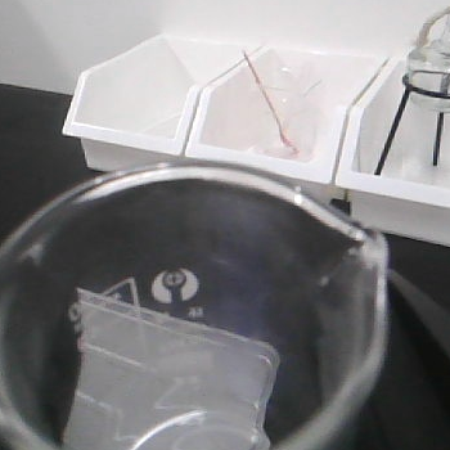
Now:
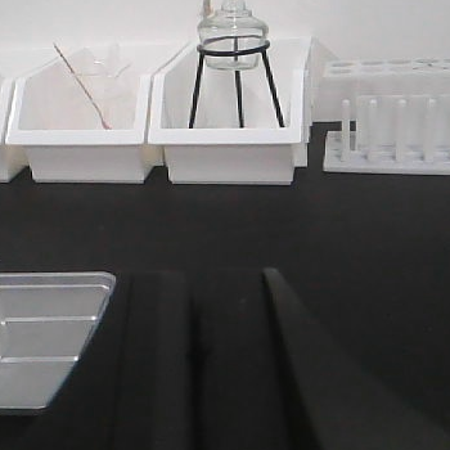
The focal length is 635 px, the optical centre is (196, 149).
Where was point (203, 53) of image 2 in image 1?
[410, 88]
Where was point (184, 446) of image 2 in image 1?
on the gripper
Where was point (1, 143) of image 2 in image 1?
[181, 154]
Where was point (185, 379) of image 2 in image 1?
on the gripper
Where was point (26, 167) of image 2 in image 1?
hidden
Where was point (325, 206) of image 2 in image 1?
out of view
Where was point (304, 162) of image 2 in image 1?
out of view
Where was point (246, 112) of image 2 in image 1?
[442, 146]
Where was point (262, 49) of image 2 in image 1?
out of view
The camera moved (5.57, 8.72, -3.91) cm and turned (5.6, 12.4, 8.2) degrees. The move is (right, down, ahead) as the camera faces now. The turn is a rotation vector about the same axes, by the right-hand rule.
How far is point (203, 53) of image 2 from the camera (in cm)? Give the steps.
Match in image 1: (410, 88)
Lens distortion: small
Corrected for the turn = (410, 88) rotated by (-5.6, -12.4, -8.2) degrees = (259, 133)
Disparity in y = 133 - 53 = 80 px
Pixels from centre = 133 - 149 = -16 px
Depth = (focal length · move down - pixels from centre · move ahead) / disparity = (635 · 8.72 - (-16) · (-3.91)) / 80 = (5537.2 - 62.56) / 80 = 5474.64 / 80 = 68.4 cm
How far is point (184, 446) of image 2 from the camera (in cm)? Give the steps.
Match in image 1: it moves with the camera, so can't triangulate
Estimated depth ≈ 7.1 cm
